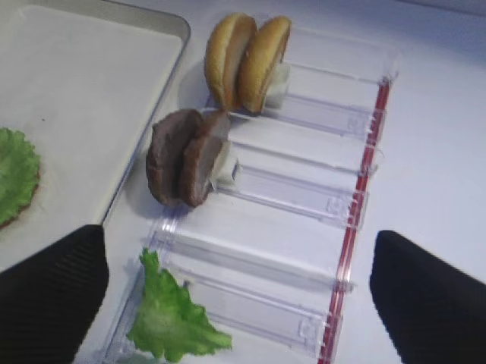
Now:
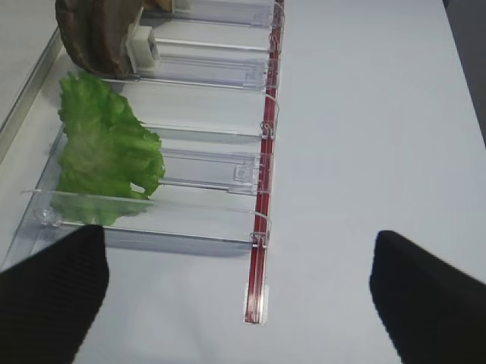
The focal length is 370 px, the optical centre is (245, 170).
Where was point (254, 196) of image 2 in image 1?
[315, 359]
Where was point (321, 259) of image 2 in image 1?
out of view
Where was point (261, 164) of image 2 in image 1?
[328, 325]
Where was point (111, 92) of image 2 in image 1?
[190, 293]
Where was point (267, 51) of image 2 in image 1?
[356, 174]
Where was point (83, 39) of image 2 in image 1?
[170, 186]
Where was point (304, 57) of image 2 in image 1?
[395, 186]
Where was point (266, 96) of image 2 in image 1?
[346, 234]
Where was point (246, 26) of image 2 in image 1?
[337, 133]
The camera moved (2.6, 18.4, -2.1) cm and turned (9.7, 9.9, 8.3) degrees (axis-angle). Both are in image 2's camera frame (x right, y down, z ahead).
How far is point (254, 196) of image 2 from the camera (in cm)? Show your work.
Match in image 1: (315, 359)
Lens distortion: small
With the camera's turn undone = (315, 359) rotated by (-9.7, -9.9, -8.3) degrees = (288, 431)
Disparity in y = 431 - 196 = 235 px
Pixels from centre = 431 - 170 = 261 px
Depth = (focal length * move down - pixels from centre * move ahead) / disparity = (370 * 18.4 - 261 * (-2.1)) / 235 = (6808 - (-548.1)) / 235 = 7356.1 / 235 = 31.3 cm
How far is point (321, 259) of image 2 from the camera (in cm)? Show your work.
Match in image 1: out of view, so can't triangulate
Depth: about 28.5 cm
